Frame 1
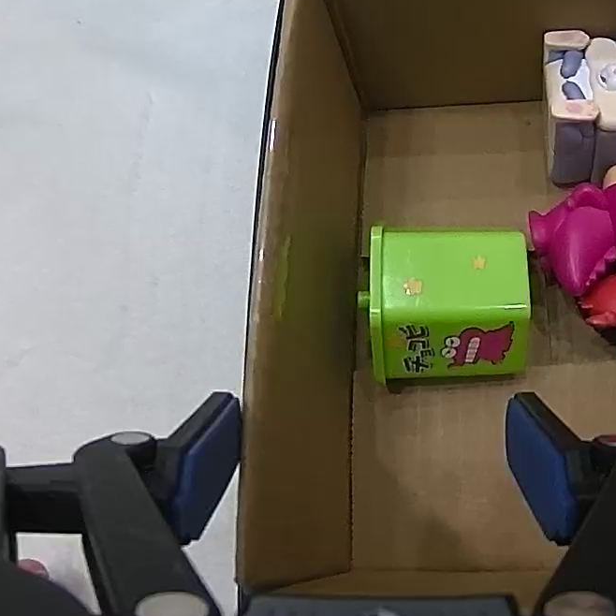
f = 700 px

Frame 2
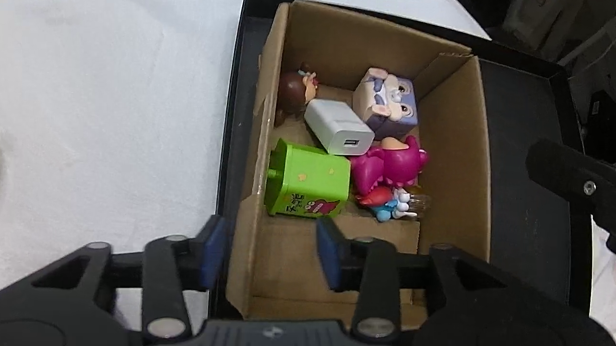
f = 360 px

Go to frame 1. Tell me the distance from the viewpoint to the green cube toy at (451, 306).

20.5cm.

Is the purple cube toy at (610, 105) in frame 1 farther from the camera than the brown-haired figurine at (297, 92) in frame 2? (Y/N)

N.

